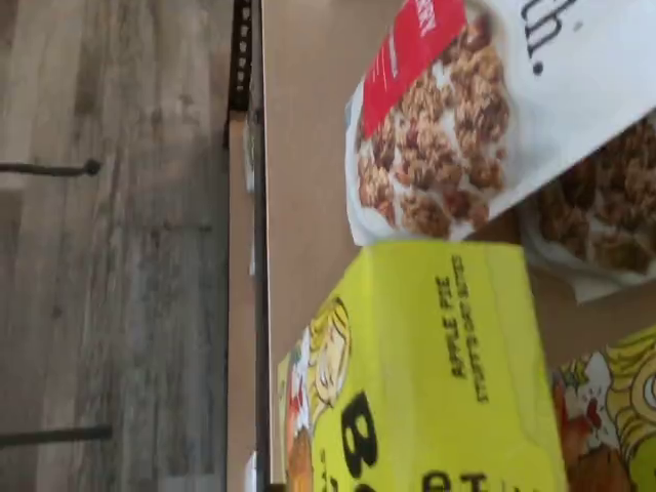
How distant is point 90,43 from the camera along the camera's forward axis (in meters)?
1.245

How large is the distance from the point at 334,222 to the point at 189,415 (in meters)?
0.732

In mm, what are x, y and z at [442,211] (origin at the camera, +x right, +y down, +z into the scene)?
(48, -21, 281)

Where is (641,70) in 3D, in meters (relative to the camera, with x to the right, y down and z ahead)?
(0.090, -0.055, 0.184)

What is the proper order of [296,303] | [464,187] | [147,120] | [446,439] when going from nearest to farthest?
[446,439] < [464,187] < [296,303] < [147,120]

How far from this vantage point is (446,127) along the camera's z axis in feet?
0.843

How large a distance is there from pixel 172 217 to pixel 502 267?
3.293ft

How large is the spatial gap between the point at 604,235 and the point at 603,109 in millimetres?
128

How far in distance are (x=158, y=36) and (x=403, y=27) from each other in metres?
1.123

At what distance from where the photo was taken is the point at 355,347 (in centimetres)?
17.5

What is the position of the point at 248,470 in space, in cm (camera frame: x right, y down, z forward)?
(-11.4, 27.6, 80.2)

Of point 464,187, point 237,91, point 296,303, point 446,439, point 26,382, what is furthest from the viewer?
point 237,91

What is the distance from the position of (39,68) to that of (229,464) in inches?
33.05

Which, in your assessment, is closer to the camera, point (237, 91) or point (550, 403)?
point (550, 403)

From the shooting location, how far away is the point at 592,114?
0.201 metres

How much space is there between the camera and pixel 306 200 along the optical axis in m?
0.347

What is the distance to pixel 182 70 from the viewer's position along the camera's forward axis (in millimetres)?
1259

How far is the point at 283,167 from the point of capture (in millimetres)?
354

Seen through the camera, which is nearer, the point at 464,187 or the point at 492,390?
the point at 492,390

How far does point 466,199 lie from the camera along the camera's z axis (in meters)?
0.265

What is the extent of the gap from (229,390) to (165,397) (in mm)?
121

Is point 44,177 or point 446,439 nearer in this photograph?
point 446,439

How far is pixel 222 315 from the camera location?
3.485 feet
